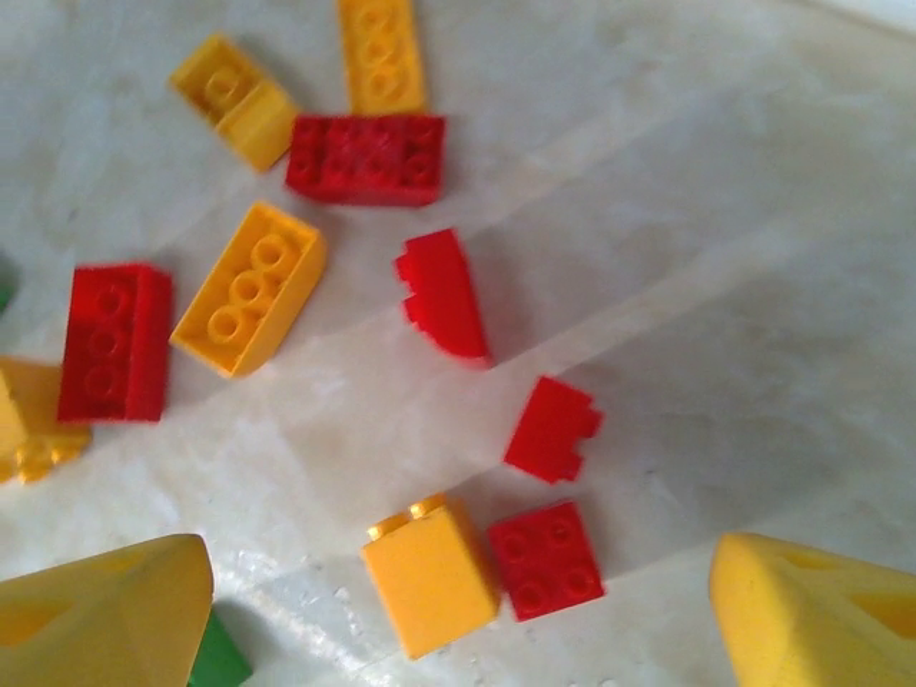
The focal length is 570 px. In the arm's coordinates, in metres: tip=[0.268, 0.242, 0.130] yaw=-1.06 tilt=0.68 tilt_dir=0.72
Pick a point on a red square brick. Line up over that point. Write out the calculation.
Red square brick: pixel (547, 557)
Where the gripper would land: (509, 514)
Gap right in the image: about 0.012 m
Gap up in the image: about -0.014 m
Image right, in the arm's axes = (cos(yaw), sin(yaw)) = (cos(-1.06), sin(-1.06)) = (0.489, -0.872)
Image up, in the arm's axes = (-sin(yaw), cos(yaw)) = (0.872, 0.489)
Move = gap right * image right + gap up * image up = 0.012 * (0.489, -0.872) + (-0.014) * (0.872, 0.489) = (-0.006, -0.017) m
Target = tip + move = (0.268, 0.242) + (-0.006, -0.017) = (0.262, 0.225) m
Distance to move = sqrt((-0.006)^2 + (-0.017)^2) = 0.018 m
Lined up before moving (within 0.02 m)? 0.018 < 0.02, so yes
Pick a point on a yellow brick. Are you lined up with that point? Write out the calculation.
Yellow brick: pixel (430, 574)
Where the gripper would land: (509, 514)
Gap right in the image: about -0.025 m
Gap up in the image: about -0.017 m
Image right, in the arm's axes = (cos(yaw), sin(yaw)) = (cos(-1.06), sin(-1.06)) = (0.489, -0.872)
Image up, in the arm's axes = (-sin(yaw), cos(yaw)) = (0.872, 0.489)
Move = gap right * image right + gap up * image up = -0.025 * (0.489, -0.872) + (-0.017) * (0.872, 0.489) = (-0.027, 0.013) m
Target = tip + move = (0.268, 0.242) + (-0.027, 0.013) = (0.241, 0.255) m
Distance to move = sqrt((-0.027)^2 + 0.013^2) = 0.030 m
Lined up (within 0.02 m)? 0.030 >= 0.02, so no
